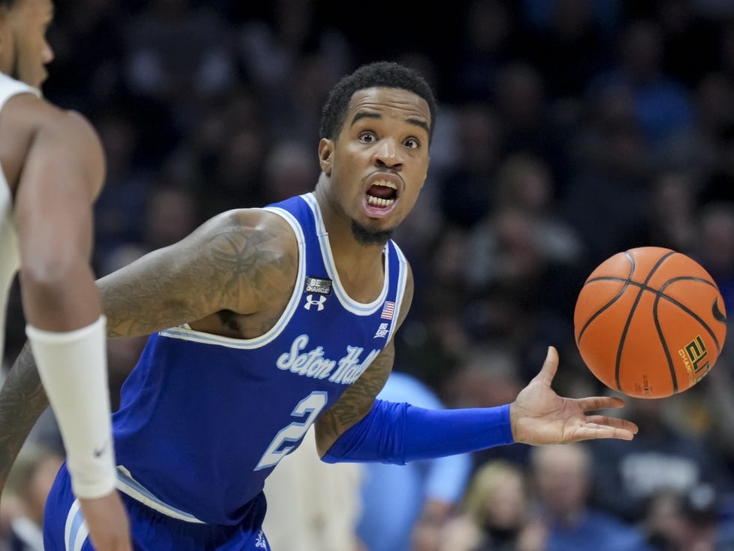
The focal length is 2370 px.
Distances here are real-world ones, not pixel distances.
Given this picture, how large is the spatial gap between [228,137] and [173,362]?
11.5 m

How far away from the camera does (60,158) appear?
4671 millimetres

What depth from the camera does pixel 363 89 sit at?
24.9ft

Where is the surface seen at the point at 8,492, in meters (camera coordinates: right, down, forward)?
(-1.97, 1.19, 12.98)

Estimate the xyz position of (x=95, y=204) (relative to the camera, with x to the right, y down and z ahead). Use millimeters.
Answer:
(-2051, -534, 17888)

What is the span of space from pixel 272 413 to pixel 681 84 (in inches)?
552

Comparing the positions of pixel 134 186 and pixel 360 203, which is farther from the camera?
pixel 134 186

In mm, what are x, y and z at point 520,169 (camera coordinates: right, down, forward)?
(1186, -820, 18314)

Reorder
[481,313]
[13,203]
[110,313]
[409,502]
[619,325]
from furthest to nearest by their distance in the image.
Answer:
[481,313] > [409,502] > [619,325] > [110,313] > [13,203]

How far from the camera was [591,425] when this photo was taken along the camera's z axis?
7.55 m

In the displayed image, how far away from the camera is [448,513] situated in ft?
44.8

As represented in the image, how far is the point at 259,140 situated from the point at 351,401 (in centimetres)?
1017

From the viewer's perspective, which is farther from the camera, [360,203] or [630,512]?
[630,512]

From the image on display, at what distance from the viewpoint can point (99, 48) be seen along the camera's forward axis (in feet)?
63.5

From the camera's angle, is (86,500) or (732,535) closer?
(86,500)

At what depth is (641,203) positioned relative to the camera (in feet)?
61.5

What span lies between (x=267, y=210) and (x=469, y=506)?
7043 millimetres

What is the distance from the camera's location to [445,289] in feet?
56.0

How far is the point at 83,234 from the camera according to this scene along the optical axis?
460 centimetres

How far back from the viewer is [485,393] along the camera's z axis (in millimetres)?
15212

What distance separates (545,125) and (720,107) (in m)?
1.64

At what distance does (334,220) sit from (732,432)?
8735 millimetres

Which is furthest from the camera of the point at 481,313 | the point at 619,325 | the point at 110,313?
the point at 481,313
